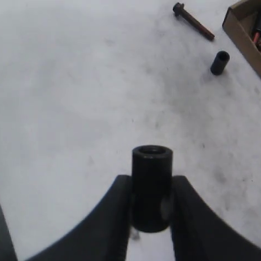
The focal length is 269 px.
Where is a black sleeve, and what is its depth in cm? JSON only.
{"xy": [151, 164], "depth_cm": 10.8}
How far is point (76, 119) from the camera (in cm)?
35.9
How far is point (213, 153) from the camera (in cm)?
34.7
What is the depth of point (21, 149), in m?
0.345
